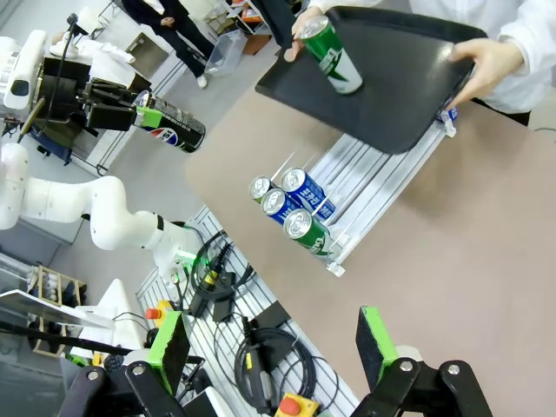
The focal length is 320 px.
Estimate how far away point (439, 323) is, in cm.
44.8
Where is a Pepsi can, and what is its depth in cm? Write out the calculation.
Position in the image: (276, 204)
Edges: (268, 216), (288, 195)
Apparent size = sqrt((288 - 268)**2 + (216 - 195)**2) = 29 px
Actual size ~ 5.0 cm
Depth = focal length * actual size / apparent size = 320 * 5.0 / 29 = 55.2 cm
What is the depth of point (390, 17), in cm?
49.0
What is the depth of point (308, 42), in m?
0.413
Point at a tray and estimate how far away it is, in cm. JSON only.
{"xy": [398, 49], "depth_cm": 47.5}
